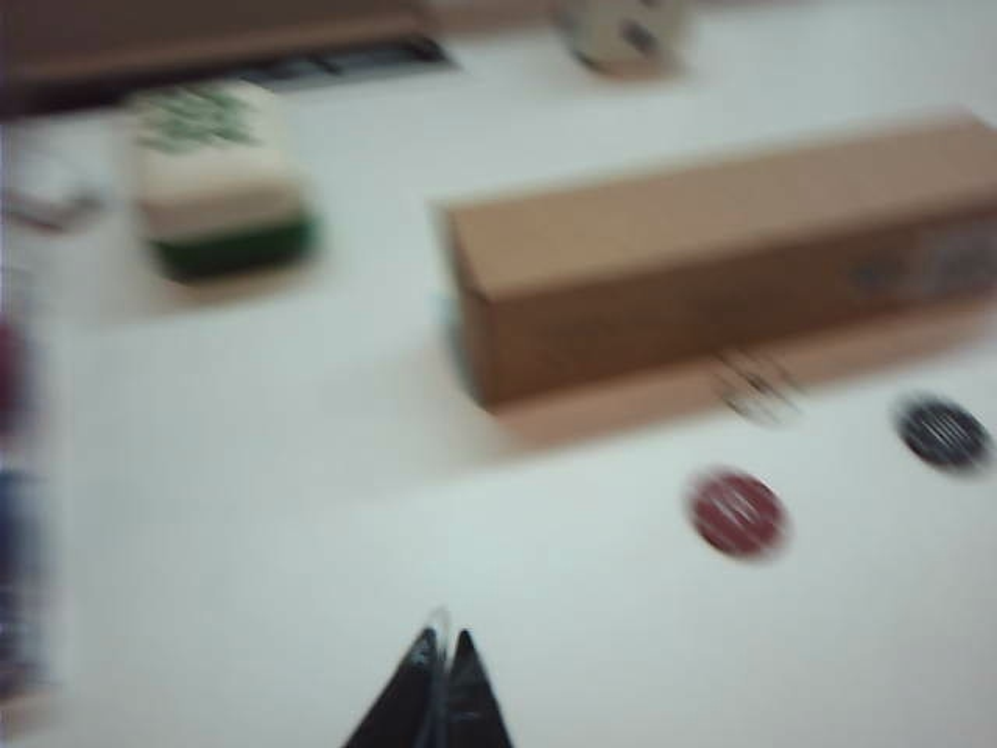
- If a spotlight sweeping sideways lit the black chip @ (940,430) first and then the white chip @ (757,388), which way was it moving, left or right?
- Left.
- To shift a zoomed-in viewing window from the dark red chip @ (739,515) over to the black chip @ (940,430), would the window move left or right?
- Right.
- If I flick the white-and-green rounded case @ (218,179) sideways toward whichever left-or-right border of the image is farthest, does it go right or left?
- Right.
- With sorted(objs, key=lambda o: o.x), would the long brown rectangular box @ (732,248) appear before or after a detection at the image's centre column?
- After.
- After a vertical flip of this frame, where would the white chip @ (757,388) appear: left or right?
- Right.
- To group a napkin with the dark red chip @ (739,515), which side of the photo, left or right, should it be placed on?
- Right.
